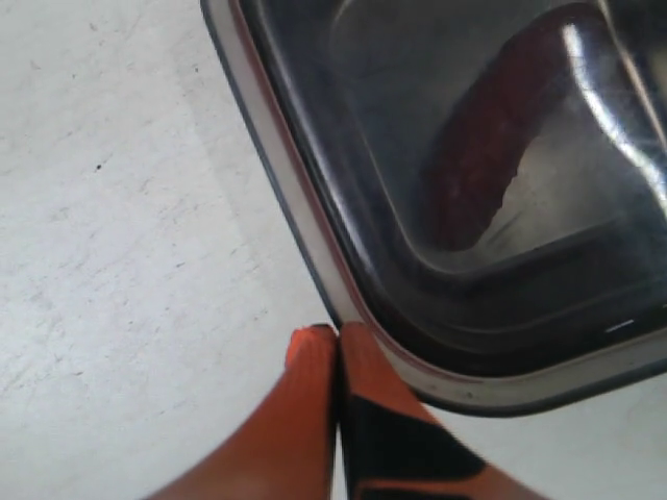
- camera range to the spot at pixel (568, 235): 0.190 m
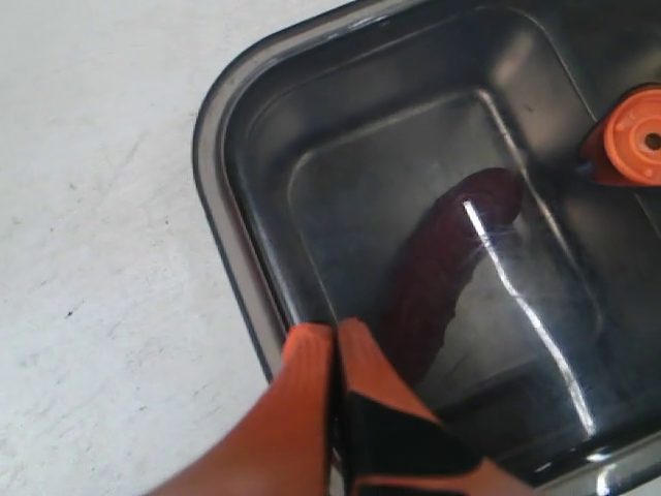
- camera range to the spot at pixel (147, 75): 0.228 m
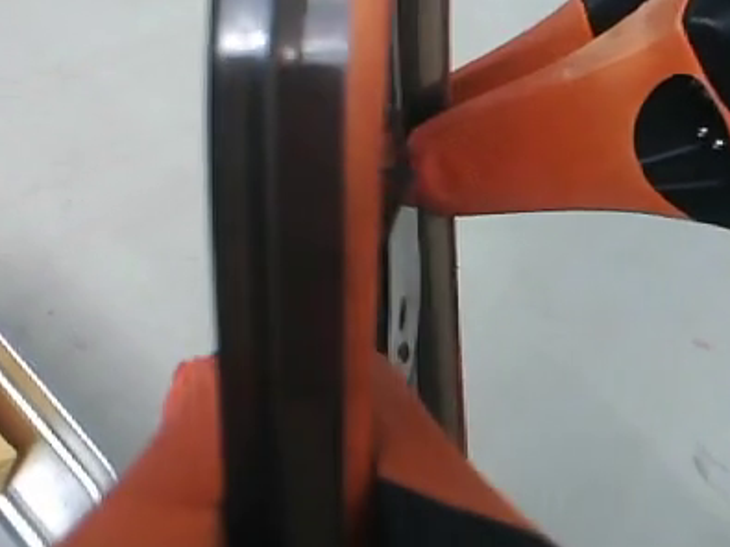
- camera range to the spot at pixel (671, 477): 0.504 m
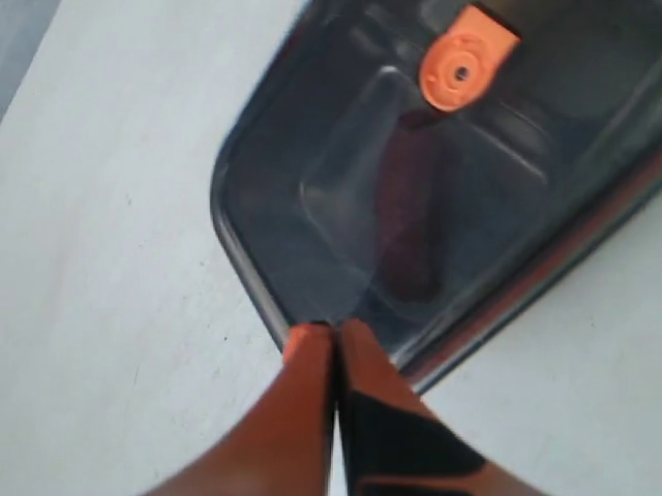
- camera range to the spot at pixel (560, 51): 0.227 m
